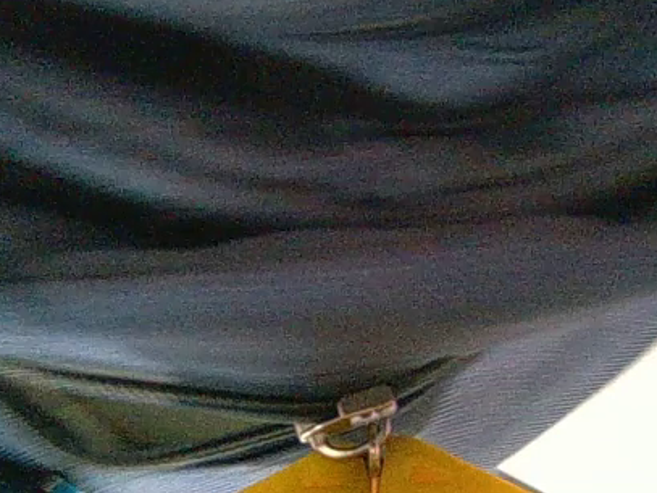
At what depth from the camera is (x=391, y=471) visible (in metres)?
0.08

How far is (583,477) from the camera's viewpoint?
192mm

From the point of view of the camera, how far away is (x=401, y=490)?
74mm

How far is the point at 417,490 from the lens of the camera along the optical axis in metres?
0.07
